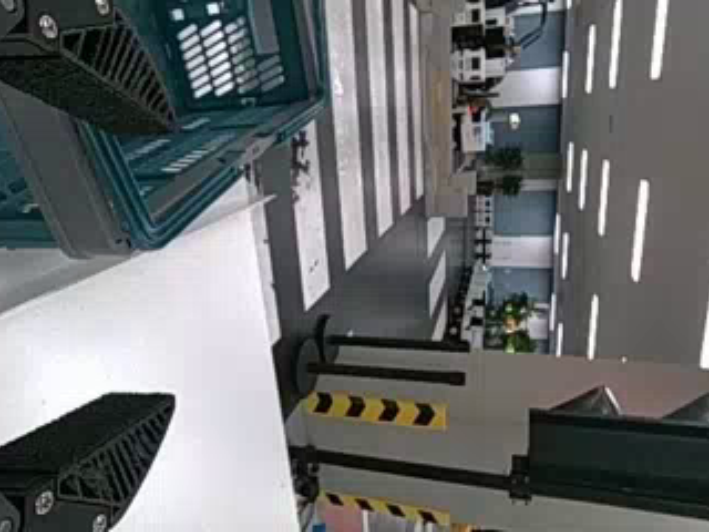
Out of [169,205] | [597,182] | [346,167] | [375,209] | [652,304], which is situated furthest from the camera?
[597,182]

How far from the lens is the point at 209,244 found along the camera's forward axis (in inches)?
21.67

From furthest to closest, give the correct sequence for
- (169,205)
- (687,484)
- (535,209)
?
1. (535,209)
2. (687,484)
3. (169,205)

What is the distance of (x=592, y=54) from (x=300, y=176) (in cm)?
902.6

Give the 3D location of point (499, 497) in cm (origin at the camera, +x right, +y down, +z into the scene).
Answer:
(76.1, 121.8, 251.7)

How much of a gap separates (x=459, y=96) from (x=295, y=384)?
314.98 inches

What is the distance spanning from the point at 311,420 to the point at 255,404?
222.1 cm

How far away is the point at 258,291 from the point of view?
656 mm

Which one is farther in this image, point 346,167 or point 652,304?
point 652,304

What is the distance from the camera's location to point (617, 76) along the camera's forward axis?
720.8cm

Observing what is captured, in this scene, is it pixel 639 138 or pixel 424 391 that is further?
pixel 639 138

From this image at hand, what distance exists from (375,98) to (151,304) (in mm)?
3879

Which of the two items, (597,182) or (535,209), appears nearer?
(597,182)

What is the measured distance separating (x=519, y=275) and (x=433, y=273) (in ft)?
26.15

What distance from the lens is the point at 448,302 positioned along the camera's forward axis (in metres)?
9.91

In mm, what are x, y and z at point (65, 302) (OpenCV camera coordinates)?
(-225, 28, 370)

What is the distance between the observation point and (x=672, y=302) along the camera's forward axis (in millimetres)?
4686

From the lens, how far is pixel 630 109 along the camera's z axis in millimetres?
6522

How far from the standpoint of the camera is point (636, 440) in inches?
62.06

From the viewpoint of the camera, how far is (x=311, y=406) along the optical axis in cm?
272.3

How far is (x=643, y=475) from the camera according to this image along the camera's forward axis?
1558 mm

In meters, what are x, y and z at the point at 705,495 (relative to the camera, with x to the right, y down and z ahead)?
(1.106, 0.724, 1.508)

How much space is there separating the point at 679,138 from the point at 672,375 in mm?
3001
